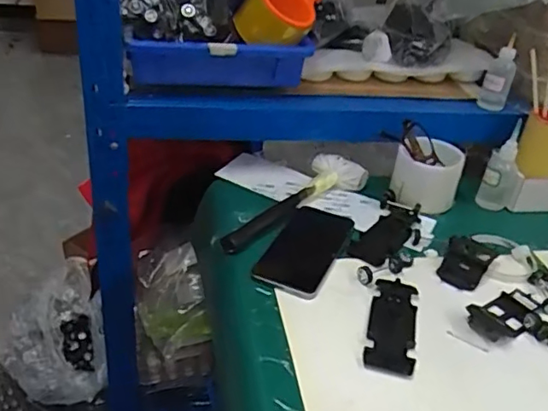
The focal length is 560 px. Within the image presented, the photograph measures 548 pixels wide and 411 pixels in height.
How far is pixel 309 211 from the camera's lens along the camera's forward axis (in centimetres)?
72.4

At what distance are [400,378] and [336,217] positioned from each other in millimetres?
261

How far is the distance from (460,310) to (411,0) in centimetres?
52.3

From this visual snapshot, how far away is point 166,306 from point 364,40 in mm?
520

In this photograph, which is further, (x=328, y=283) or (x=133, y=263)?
(x=133, y=263)

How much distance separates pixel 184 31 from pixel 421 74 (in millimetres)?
356

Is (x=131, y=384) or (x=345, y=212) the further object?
(x=131, y=384)

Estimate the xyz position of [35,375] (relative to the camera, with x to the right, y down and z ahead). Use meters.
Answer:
(-0.469, 0.335, 1.102)

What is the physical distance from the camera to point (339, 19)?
864 millimetres

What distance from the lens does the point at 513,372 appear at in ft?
1.740

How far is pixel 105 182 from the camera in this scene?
752mm

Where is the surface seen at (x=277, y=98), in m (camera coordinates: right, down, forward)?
(0.005, -0.147, 0.771)

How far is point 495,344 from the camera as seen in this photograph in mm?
560

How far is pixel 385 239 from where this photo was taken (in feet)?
2.275

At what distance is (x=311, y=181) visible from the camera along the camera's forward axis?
76.7 cm

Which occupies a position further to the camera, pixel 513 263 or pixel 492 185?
pixel 492 185

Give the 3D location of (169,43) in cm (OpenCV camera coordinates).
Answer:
(-13.1, -20.3, 70.1)

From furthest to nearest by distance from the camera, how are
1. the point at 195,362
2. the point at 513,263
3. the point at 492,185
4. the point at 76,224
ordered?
the point at 76,224 > the point at 195,362 > the point at 492,185 > the point at 513,263

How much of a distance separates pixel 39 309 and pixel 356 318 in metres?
0.889

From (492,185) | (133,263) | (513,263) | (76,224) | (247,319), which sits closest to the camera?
(247,319)

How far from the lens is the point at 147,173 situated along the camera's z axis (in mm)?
928

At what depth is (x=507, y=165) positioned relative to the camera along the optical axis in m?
0.763

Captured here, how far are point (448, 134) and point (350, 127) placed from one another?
15.5 cm
